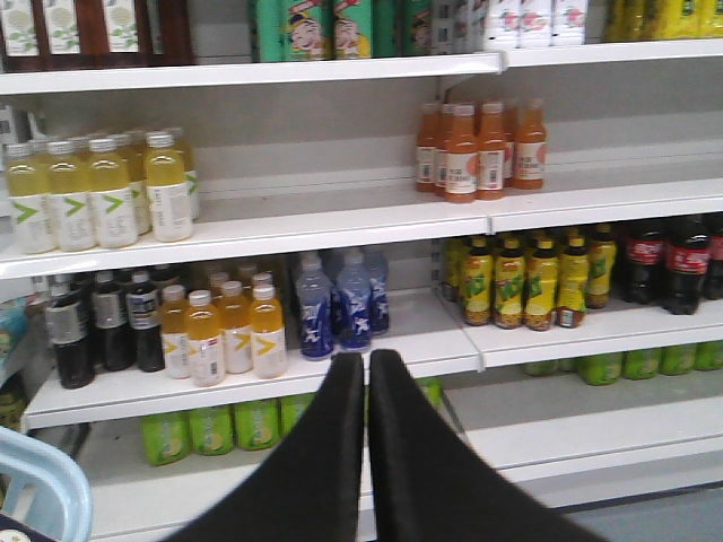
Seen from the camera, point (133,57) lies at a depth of 92.8cm.
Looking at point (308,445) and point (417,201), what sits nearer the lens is point (308,445).
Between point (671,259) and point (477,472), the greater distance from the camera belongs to point (671,259).
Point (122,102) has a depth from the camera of 117.5cm.
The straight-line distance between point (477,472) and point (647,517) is 148.6cm.
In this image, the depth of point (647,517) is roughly 128.3cm.
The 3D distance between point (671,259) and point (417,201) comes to 59.9cm.
